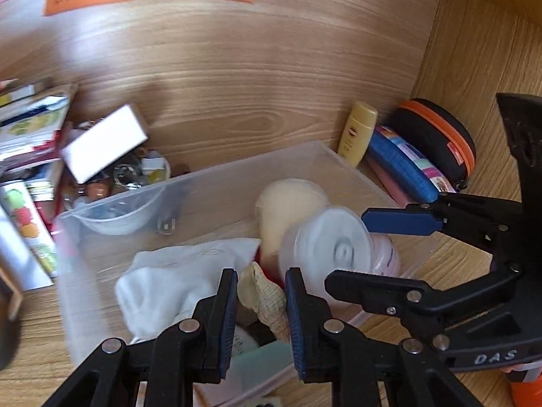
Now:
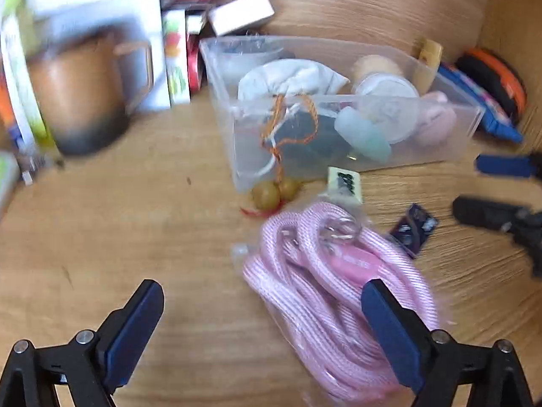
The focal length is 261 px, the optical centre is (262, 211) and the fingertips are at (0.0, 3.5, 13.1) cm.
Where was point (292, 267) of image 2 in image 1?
out of view
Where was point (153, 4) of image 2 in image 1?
out of view
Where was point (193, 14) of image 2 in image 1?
[37, 173]
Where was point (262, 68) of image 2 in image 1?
[139, 276]
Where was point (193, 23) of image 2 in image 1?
[40, 190]
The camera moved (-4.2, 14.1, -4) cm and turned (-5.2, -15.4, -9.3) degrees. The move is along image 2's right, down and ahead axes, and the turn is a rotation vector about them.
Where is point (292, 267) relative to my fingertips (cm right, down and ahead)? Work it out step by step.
Match in image 1: out of view, so can't triangulate
Estimated depth ≈ 12.8 cm
Right of the camera = (x - centre x) · depth / focal length = (292 - 262) · 12.8 / 261 = 1.5 cm
Down from the camera = (y - centre y) · depth / focal length = (267 - 211) · 12.8 / 261 = 2.7 cm
From the fingertips = (right, down, depth) - fingertips = (1.5, 2.7, 12.8) - (0.0, 3.5, 13.1) = (1.5, -0.8, -0.3) cm
Between the fingers? yes
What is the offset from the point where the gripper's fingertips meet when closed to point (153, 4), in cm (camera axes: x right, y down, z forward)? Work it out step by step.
Match in image 1: out of view, so can't triangulate
Estimated depth ≈ 17.1 cm
Right of the camera ≈ -10.2 cm
Down from the camera ≈ -19.3 cm
From the fingertips = (right, down, depth) - fingertips = (-10.2, -19.3, 17.1) - (0.0, 3.5, 13.1) = (-10.2, -22.8, 4.0) cm
Between the fingers? no
